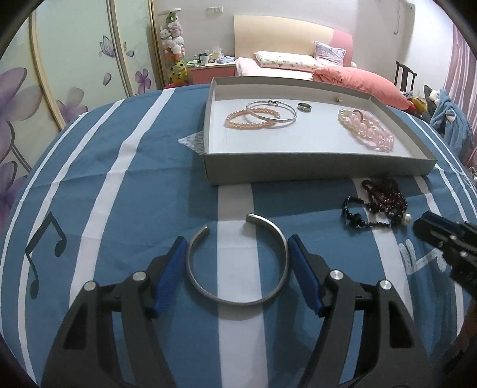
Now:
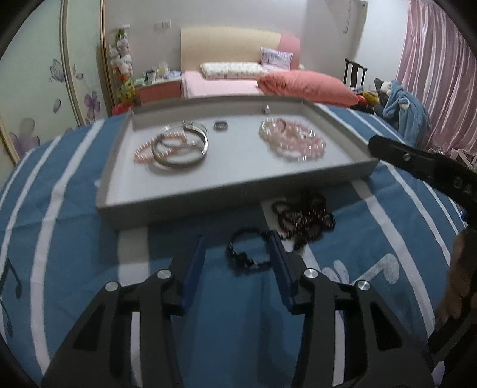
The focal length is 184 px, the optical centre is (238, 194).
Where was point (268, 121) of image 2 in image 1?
[346, 110]
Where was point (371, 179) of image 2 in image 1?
[428, 178]
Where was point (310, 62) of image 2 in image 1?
[361, 61]
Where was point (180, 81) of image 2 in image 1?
[234, 66]
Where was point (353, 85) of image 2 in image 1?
[403, 89]
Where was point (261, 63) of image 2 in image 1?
[314, 57]
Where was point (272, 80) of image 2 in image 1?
[327, 74]
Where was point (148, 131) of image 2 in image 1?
[231, 102]
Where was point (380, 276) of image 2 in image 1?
[435, 262]
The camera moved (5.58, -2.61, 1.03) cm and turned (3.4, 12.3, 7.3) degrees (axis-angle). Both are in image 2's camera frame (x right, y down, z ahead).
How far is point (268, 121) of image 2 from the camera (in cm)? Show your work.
Match in image 1: (346, 110)
Lens distortion: too large to triangulate
Depth by eye ~ 26.6 cm
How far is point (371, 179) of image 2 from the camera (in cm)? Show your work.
Match in image 1: (428, 178)
Lens distortion: too large to triangulate
Depth by eye ~ 21.7 cm
